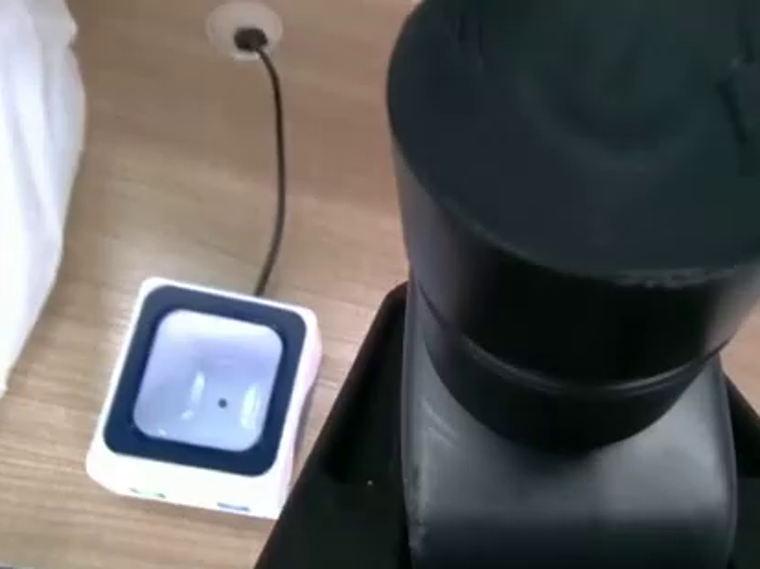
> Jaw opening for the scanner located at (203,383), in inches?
approx. 4 inches
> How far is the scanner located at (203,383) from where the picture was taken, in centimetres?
approx. 32 centimetres
